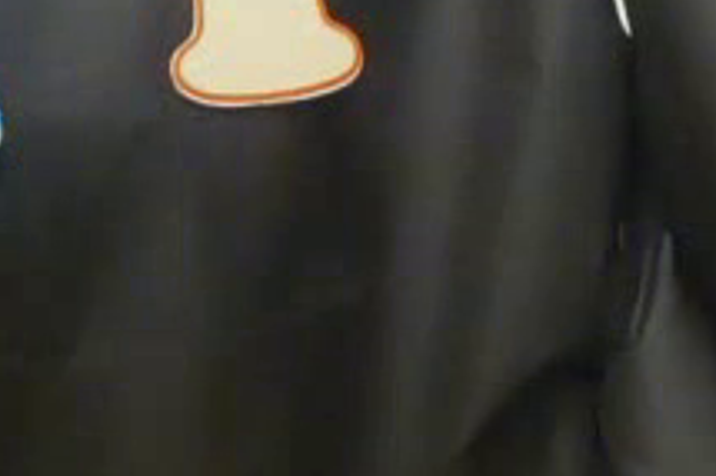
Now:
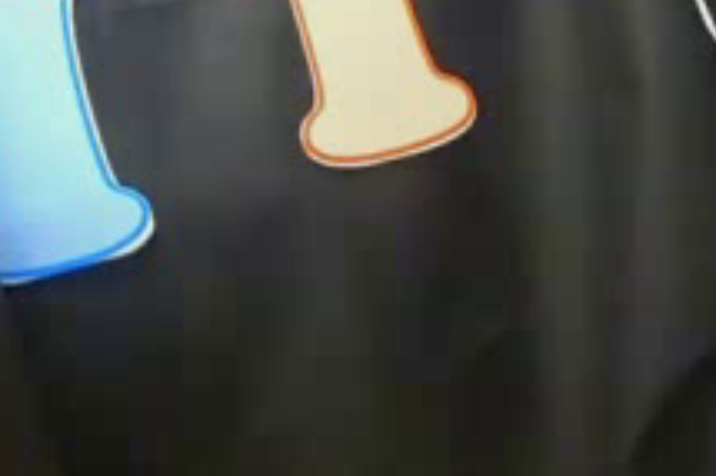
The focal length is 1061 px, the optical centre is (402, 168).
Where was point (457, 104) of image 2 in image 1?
[344, 56]
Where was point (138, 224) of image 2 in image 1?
out of view
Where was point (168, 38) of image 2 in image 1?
out of view
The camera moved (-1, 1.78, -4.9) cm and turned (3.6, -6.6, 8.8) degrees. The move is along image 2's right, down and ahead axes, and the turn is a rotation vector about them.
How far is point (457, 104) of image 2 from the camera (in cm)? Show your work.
In image 1: (344, 56)
Lens distortion: too large to triangulate
Depth ≈ 93.8 cm
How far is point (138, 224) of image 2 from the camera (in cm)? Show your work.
In image 1: out of view, so can't triangulate
Depth ≈ 83.2 cm
